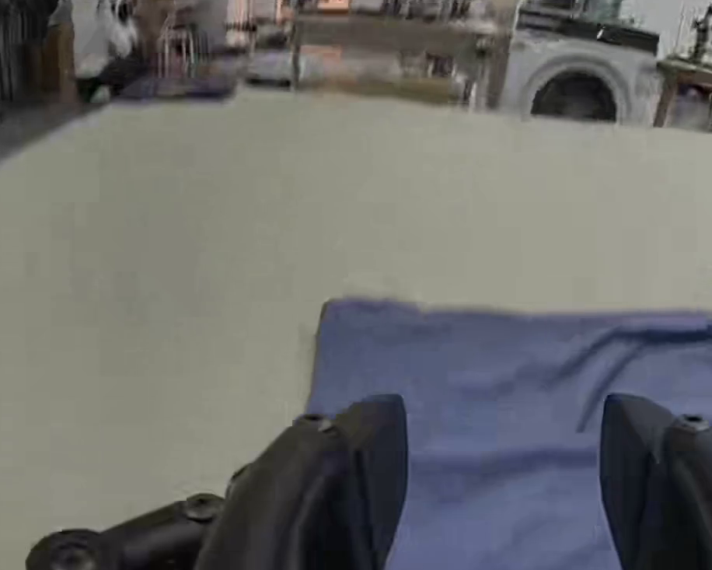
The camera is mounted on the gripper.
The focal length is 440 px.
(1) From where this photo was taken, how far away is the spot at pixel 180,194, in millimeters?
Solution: Roughly 595 millimeters.
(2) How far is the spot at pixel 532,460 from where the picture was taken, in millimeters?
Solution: Roughly 278 millimeters.
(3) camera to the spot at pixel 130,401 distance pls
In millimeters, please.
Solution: Roughly 336 millimeters.
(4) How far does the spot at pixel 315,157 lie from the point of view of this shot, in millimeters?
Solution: Roughly 721 millimeters.
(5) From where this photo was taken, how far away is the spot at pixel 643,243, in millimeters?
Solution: Roughly 504 millimeters.
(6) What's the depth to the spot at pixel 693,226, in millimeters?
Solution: Roughly 535 millimeters.
